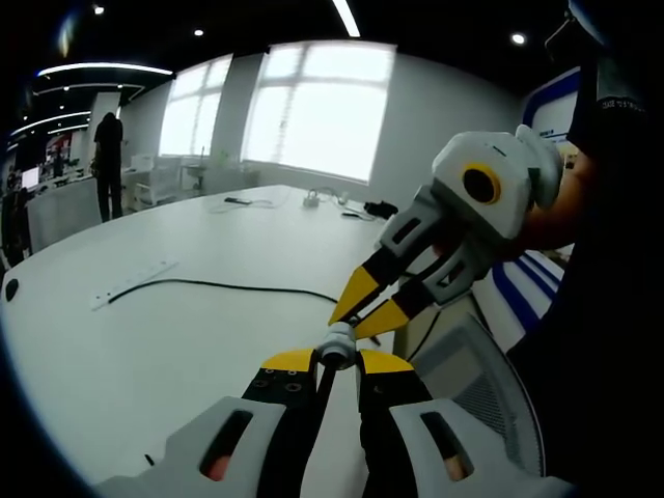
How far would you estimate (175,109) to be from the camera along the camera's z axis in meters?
2.791

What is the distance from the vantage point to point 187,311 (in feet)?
1.177

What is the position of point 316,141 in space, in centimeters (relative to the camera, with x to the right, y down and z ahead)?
(-21.9, -130.4, 237.2)

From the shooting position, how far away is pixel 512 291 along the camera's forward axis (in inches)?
56.95

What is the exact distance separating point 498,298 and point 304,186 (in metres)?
2.487

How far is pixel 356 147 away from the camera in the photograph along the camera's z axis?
7.421 feet

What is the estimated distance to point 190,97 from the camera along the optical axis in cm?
263.7

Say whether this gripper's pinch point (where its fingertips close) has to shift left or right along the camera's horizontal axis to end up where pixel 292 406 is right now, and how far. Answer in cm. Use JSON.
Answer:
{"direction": "left", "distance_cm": 1.8}

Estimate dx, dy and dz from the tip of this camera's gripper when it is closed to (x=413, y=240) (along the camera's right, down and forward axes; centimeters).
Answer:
(5.5, -6.7, 4.2)

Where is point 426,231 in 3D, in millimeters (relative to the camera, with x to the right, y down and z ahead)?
(70, -15, 157)

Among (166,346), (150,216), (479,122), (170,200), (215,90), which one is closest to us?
(166,346)

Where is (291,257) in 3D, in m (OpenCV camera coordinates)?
(-0.140, 0.019, 0.686)

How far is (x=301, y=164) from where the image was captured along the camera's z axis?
2521mm

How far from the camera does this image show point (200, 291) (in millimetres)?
429

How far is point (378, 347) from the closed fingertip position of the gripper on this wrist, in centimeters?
32.0

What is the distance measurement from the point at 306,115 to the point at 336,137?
50.2cm

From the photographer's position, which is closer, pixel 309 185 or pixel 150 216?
pixel 150 216

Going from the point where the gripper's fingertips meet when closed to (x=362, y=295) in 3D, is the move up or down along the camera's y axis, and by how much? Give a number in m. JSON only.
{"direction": "up", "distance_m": 0.028}

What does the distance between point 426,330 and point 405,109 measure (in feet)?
7.308

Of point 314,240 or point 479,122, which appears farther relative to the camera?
point 479,122

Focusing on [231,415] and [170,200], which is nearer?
[231,415]

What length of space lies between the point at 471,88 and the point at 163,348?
2.962 m

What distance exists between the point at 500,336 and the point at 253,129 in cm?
374.4

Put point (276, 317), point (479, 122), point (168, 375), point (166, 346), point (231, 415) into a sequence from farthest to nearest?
point (479, 122) → point (276, 317) → point (166, 346) → point (168, 375) → point (231, 415)

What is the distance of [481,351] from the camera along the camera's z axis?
0.219 m

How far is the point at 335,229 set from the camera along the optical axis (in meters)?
1.060

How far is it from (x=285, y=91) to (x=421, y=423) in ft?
10.331
